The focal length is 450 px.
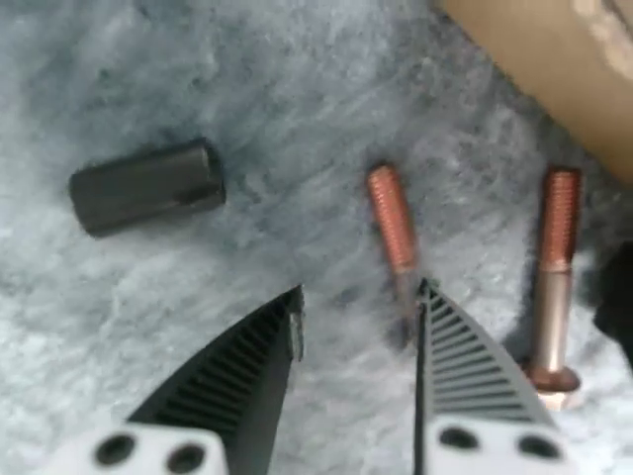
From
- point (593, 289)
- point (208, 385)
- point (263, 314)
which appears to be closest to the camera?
point (208, 385)

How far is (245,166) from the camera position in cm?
11.7

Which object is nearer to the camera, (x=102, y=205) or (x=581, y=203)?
(x=102, y=205)

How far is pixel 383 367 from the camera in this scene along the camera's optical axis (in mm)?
141

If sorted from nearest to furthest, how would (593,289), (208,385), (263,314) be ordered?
(208,385) < (263,314) < (593,289)

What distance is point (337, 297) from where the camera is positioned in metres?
0.132

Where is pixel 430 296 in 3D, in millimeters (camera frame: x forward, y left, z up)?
(124, -32, -16)

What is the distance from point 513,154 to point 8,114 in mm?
130

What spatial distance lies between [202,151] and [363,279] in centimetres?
5.8

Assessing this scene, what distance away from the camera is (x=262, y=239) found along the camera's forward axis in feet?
0.405

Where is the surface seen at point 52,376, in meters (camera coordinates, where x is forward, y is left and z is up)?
(0.128, 0.075, -0.039)

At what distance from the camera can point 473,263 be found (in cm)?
13.5

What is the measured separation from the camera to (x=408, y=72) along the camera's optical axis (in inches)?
4.52

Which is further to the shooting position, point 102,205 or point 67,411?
point 67,411

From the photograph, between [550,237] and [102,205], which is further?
[550,237]

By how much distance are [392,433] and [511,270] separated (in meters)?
0.066

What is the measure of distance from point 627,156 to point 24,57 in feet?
0.486

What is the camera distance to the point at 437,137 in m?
0.121

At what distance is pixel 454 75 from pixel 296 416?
0.363 ft

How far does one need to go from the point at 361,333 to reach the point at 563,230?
66mm

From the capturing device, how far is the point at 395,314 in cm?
13.6

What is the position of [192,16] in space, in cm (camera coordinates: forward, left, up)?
(10.4, 2.9, 5.2)

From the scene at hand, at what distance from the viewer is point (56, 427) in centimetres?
13.3
